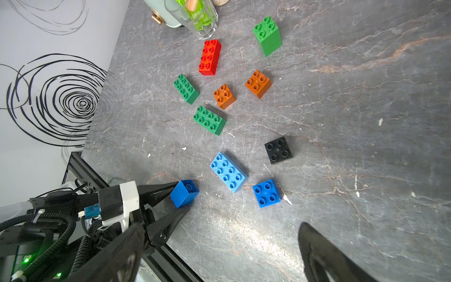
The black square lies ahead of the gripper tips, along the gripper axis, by 0.143 meters.
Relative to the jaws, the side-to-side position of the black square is 0.085 meters to the right.
